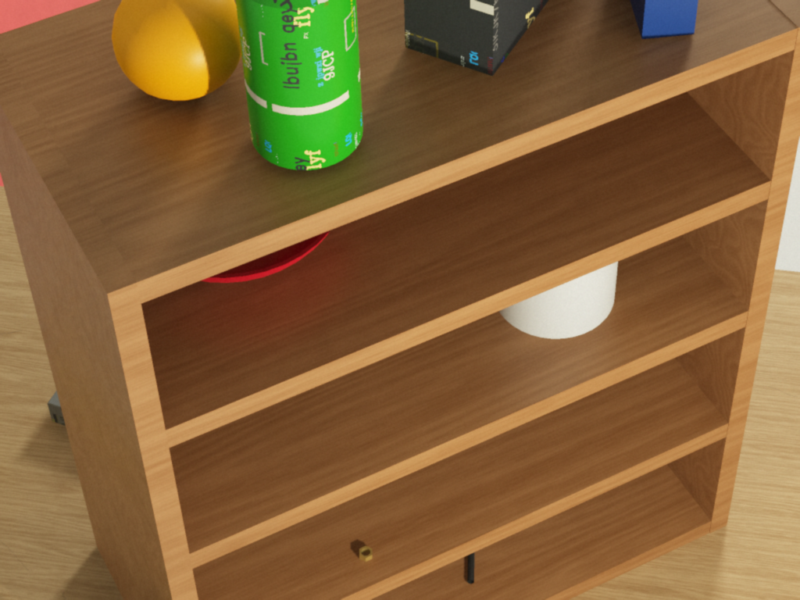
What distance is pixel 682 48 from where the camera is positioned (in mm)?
1143

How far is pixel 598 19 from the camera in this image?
116.4cm

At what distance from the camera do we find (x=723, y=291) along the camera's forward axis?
4.483 ft

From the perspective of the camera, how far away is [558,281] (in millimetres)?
1214

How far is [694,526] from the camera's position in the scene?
1.548 metres

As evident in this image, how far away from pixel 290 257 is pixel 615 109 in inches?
9.19

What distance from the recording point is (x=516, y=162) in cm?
127.1

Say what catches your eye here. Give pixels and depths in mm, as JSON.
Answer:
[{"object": "nut", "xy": [365, 550], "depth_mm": 1378}]

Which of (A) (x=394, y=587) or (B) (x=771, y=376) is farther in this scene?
(B) (x=771, y=376)

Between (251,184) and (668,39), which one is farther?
(668,39)

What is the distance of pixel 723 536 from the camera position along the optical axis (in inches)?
61.52

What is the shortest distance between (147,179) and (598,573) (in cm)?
61.6

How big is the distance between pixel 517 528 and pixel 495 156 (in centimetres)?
40.4

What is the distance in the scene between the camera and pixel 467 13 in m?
1.103

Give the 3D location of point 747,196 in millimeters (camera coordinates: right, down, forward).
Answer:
(235, -70, 1252)

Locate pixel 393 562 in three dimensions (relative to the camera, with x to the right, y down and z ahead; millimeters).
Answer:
(-5, 195, 1373)

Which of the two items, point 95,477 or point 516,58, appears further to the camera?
point 95,477

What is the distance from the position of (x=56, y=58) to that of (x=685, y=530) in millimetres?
692
